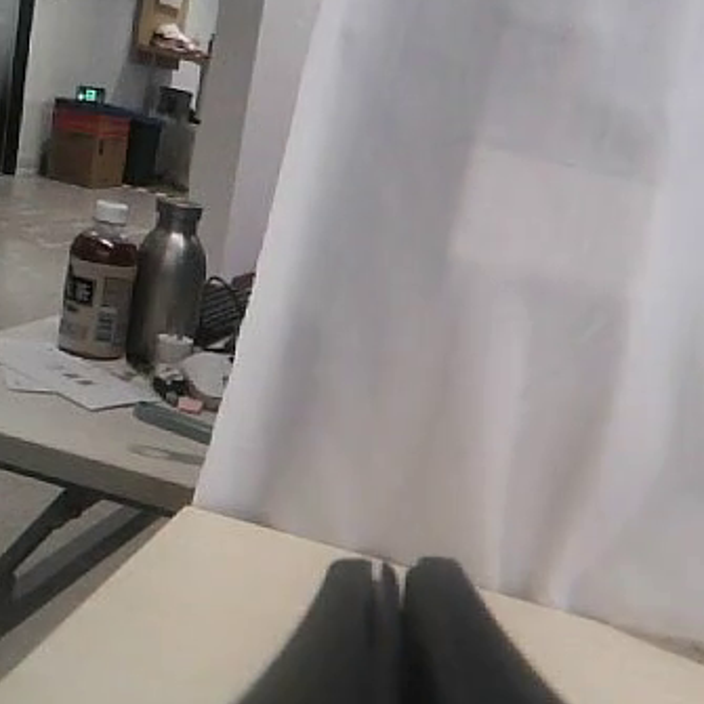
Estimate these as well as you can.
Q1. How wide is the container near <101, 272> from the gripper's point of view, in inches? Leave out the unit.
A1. 2.5

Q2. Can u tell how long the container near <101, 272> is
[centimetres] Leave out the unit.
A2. 15.5

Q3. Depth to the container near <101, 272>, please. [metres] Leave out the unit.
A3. 1.025

